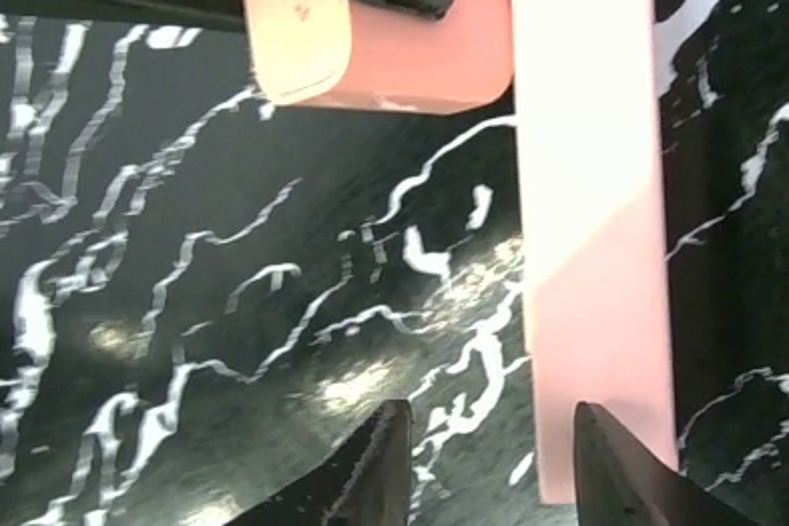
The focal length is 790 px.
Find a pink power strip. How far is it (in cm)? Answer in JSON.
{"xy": [597, 302], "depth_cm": 15.3}
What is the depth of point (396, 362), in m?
0.218
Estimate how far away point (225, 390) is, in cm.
24.0
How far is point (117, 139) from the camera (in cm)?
25.0
